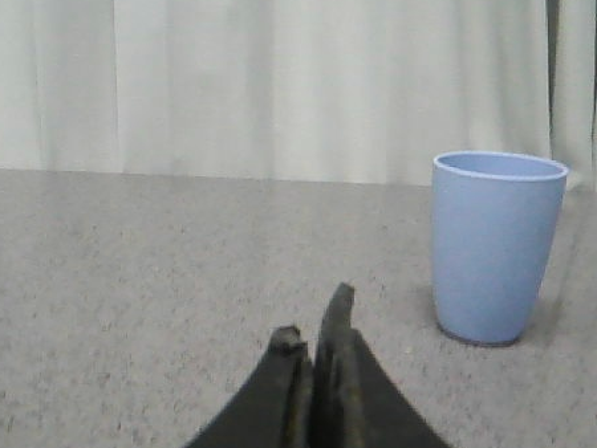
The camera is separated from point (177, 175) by 80.0cm.
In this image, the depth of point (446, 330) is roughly 40.7cm.
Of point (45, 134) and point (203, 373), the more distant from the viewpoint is point (45, 134).
